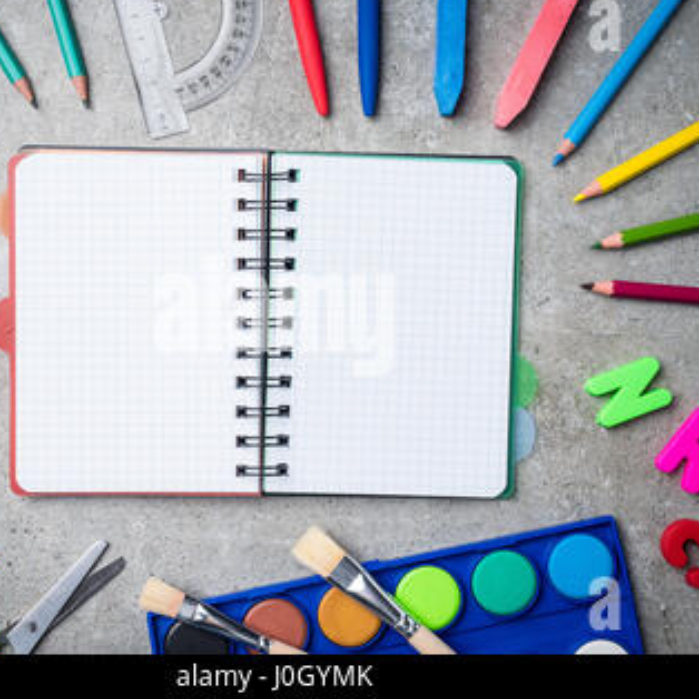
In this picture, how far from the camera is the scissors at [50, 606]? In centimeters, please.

About 37.6 centimeters from the camera.

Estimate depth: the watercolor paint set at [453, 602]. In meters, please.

The depth is 0.373 meters.

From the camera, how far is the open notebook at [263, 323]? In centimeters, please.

Its depth is about 36.8 centimeters.

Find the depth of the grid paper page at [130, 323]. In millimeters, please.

Depth: 369 millimeters.

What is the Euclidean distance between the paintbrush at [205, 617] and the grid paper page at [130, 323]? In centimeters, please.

Just about 13.0 centimeters.

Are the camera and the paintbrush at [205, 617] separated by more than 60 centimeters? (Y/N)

N

